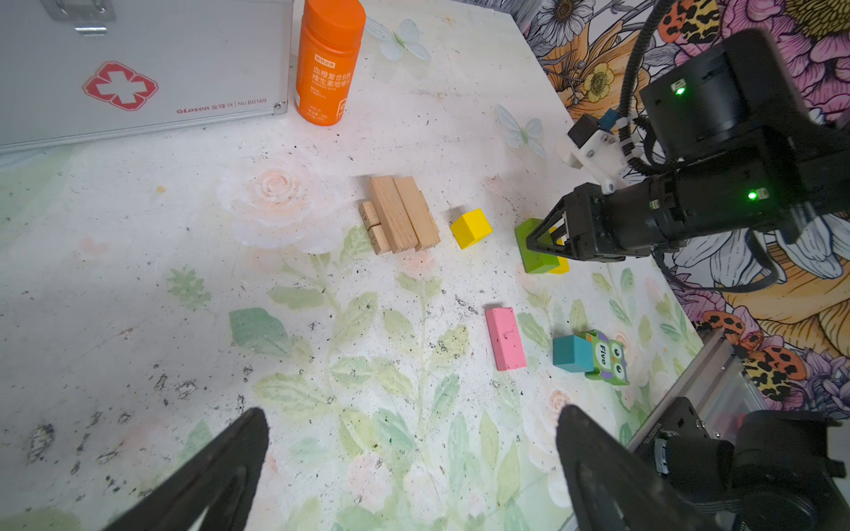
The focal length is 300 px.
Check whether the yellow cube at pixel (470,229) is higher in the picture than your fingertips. yep
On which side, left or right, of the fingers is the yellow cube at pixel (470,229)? right
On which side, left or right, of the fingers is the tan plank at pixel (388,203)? left
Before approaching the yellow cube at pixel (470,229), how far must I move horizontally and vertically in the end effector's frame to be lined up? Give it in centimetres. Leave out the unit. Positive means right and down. (6.6, 3.7)
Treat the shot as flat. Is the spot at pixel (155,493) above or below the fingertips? below
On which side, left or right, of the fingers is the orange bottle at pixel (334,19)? left
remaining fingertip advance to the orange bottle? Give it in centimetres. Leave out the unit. 23.9
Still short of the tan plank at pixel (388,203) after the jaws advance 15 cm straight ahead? yep
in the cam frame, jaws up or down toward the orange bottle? up
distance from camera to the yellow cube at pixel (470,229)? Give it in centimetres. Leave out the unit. 33.3
